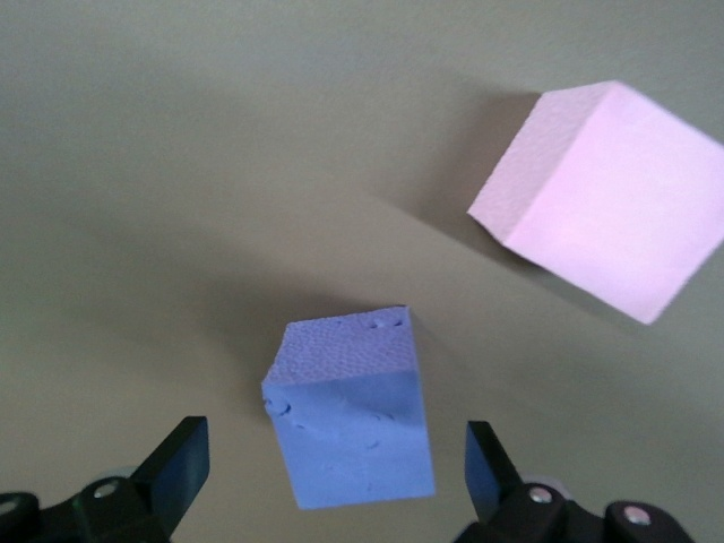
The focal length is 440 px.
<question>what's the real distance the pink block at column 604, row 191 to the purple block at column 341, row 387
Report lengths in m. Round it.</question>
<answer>0.11</answer>
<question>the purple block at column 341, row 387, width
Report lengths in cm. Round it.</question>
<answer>5</answer>
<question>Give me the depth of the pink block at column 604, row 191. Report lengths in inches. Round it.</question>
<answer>6</answer>
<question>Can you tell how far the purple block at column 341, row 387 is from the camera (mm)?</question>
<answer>154</answer>
